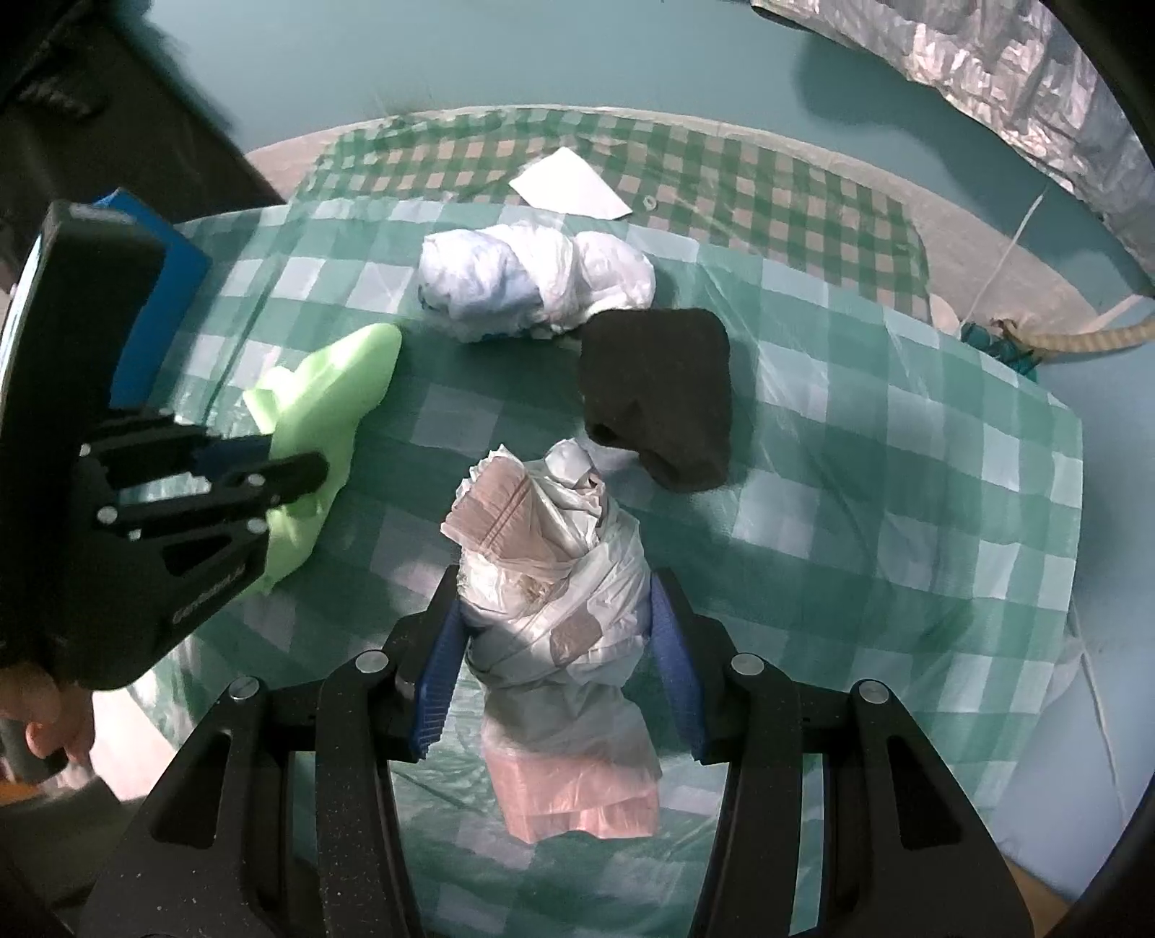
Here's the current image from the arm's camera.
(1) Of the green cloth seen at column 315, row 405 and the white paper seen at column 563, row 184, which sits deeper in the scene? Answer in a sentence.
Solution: Checking the green cloth seen at column 315, row 405 against the white paper seen at column 563, row 184, the farther from the camera turns out to be the white paper.
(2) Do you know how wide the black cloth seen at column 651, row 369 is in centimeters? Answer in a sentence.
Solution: The true width of the black cloth seen at column 651, row 369 is 4.7 centimeters.
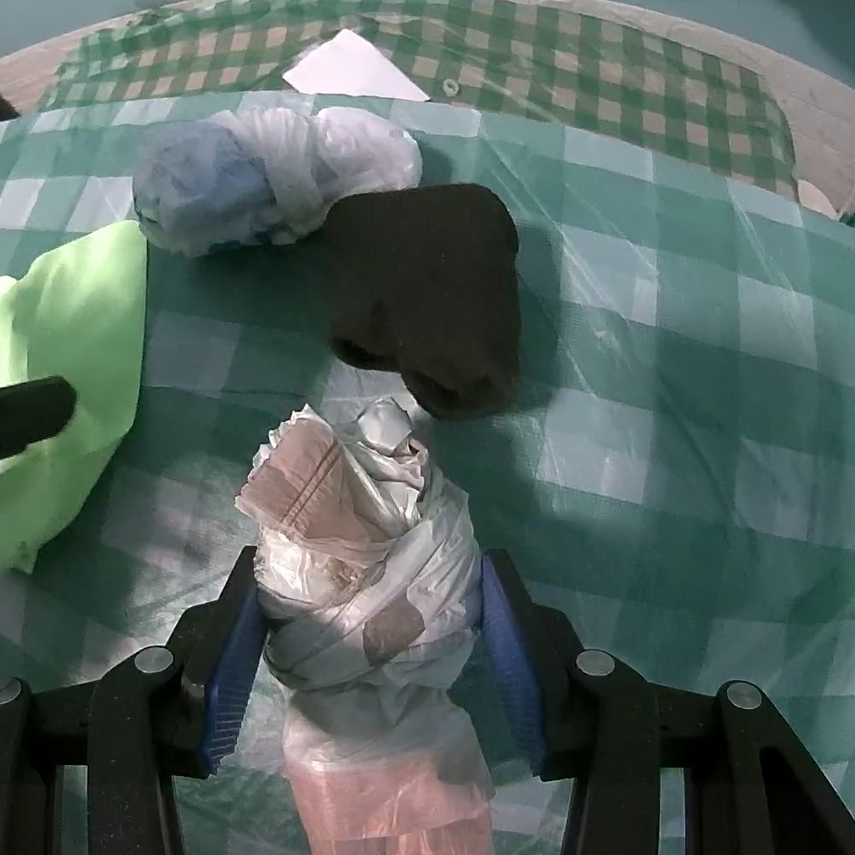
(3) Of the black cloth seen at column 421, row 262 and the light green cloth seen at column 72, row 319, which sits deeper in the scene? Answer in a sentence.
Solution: Checking the black cloth seen at column 421, row 262 against the light green cloth seen at column 72, row 319, the farther from the camera turns out to be the light green cloth.
